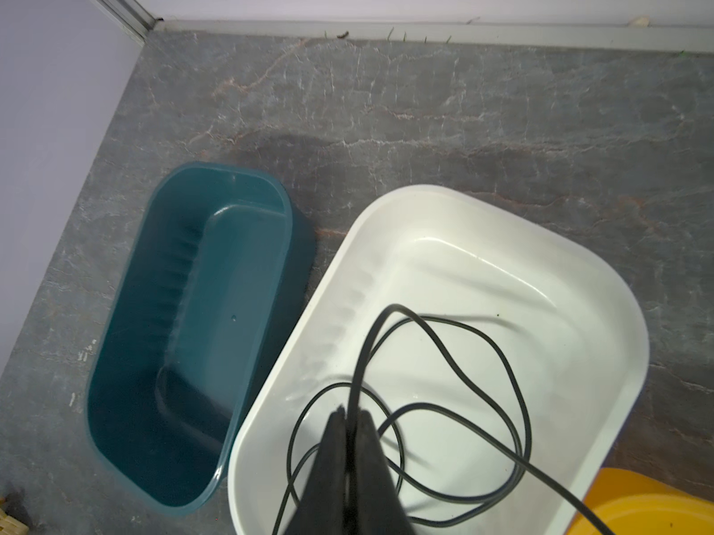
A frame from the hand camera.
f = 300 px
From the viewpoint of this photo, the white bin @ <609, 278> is 15.0 centimeters away.
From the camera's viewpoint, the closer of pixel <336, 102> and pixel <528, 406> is pixel <528, 406>.
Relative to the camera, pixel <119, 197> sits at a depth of 39.8 centimeters.
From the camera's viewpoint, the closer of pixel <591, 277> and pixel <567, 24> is pixel <591, 277>.
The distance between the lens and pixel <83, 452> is 34.0 centimeters.
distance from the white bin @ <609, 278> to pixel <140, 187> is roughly 48.5 centimeters
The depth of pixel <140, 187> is 38.6 centimeters.
